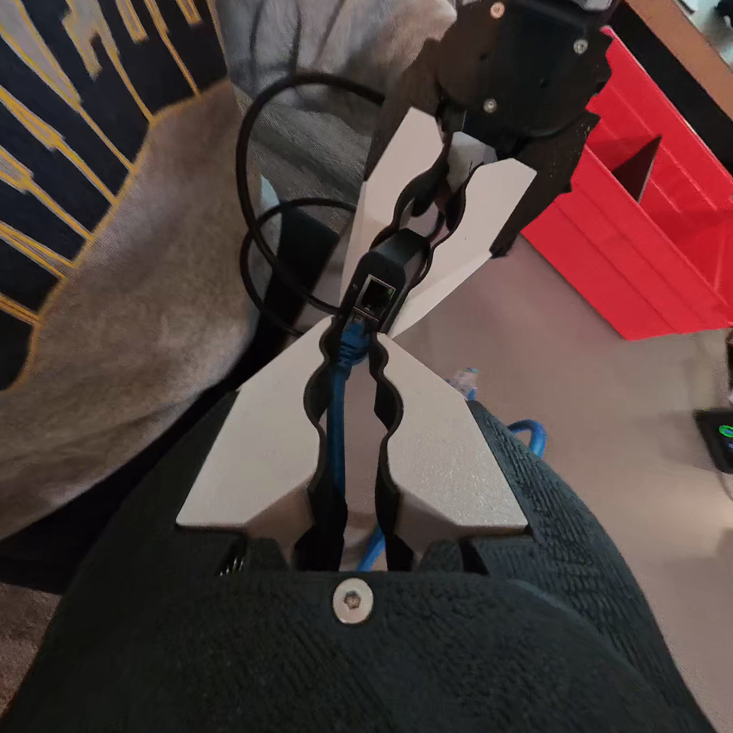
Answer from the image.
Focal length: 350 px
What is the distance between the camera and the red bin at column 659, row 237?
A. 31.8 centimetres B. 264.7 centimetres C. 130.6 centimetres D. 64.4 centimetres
A
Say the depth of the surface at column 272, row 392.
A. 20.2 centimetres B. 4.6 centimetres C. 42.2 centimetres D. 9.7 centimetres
D
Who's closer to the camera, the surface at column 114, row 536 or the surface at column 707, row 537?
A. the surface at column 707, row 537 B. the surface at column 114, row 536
B
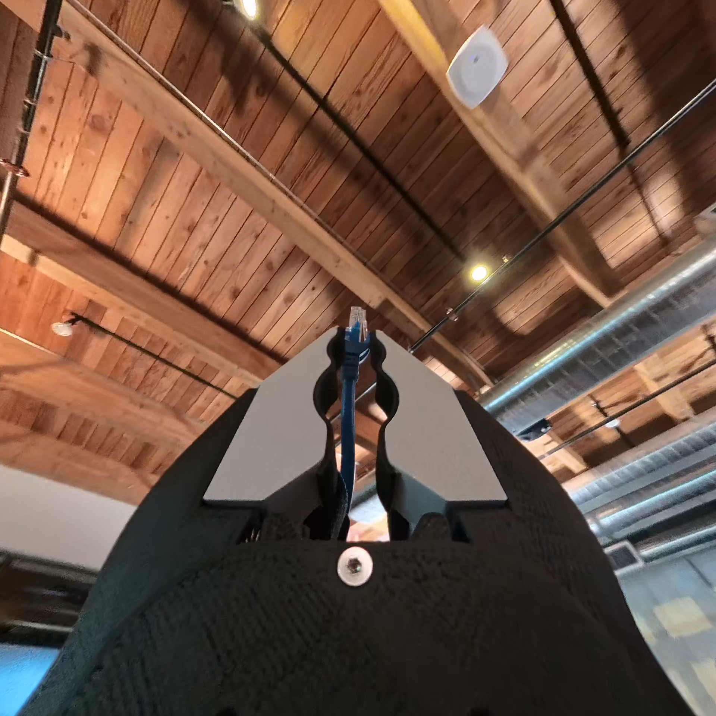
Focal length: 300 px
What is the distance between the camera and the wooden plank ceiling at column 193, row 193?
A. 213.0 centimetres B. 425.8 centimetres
A
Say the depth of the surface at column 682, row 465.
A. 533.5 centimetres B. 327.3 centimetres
B
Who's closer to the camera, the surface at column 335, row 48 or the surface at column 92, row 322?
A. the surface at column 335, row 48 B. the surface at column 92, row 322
A
